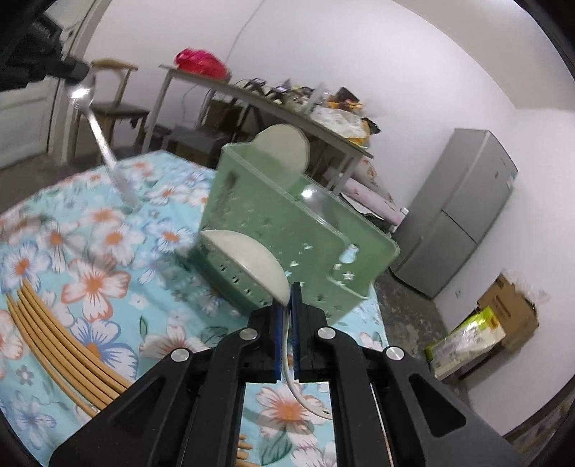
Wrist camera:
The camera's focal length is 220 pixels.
how far the point at (140,105) from the flowered cloth at (107,251)
~1.77 metres

Let me know the depth of the white ceramic spoon at (248,259).
~0.09 metres

What is the depth value of the flowered cloth at (107,251)?
~0.18 metres

Is the green utensil caddy at (287,223) nearer the camera than the point at (199,125), or is it the reverse?
the green utensil caddy at (287,223)

camera distance: the point at (140,105) less than the point at (266,70)?
yes

Which of these two is further from the camera: the point at (396,273), the point at (405,318)?
the point at (396,273)

